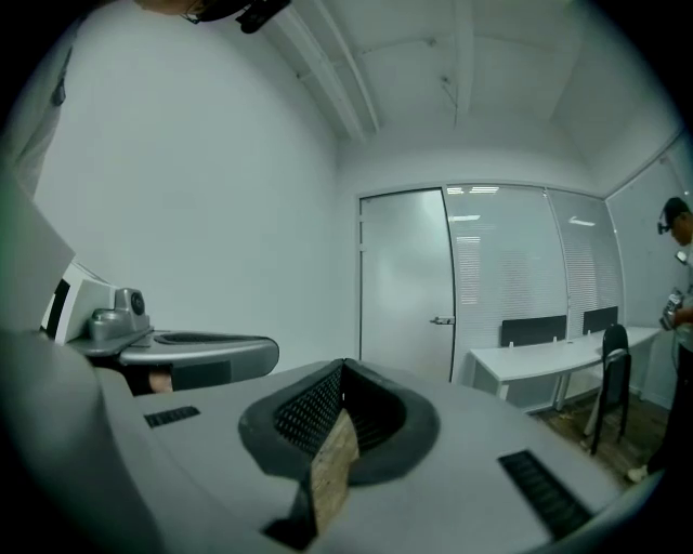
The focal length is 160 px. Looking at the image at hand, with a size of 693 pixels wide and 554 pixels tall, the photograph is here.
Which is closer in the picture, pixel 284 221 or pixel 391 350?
pixel 284 221

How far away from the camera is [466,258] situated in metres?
1.297

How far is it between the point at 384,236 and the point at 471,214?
35.52 inches

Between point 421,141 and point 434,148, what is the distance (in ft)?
0.669

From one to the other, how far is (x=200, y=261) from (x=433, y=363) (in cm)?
184.9

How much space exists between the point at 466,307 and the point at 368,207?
1418mm

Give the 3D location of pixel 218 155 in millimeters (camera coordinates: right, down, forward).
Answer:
(-672, -652, 610)

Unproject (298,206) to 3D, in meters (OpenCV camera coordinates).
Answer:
(-0.383, -0.590, 1.243)

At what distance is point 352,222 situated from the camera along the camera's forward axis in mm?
1749

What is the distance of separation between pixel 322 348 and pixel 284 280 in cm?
78.4

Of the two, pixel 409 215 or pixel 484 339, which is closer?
pixel 484 339

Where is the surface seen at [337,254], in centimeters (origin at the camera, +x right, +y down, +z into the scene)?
(-8.8, -25.6, 176.7)

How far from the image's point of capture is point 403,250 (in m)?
1.539

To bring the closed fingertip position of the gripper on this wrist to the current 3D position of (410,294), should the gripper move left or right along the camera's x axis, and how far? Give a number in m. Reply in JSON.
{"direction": "right", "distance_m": 0.622}

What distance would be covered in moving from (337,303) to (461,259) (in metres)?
1.291

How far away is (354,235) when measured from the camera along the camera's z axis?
1720 millimetres

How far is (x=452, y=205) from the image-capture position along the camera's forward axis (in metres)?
1.381

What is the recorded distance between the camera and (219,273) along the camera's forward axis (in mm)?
684

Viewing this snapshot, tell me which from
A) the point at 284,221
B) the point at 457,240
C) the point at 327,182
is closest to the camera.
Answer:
the point at 284,221

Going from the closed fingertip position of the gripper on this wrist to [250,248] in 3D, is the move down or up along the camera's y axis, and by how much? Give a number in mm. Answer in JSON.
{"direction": "up", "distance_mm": 225}

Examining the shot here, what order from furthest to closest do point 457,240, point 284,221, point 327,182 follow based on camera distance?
1. point 327,182
2. point 457,240
3. point 284,221

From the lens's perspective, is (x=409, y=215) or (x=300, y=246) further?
(x=409, y=215)

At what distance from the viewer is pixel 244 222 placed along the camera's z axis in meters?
0.809

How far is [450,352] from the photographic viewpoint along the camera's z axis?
1.264 meters

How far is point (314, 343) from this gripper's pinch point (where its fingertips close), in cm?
140.1

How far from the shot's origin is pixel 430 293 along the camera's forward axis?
1.400m

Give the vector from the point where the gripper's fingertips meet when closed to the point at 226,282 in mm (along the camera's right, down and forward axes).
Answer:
(-591, -30, 614)
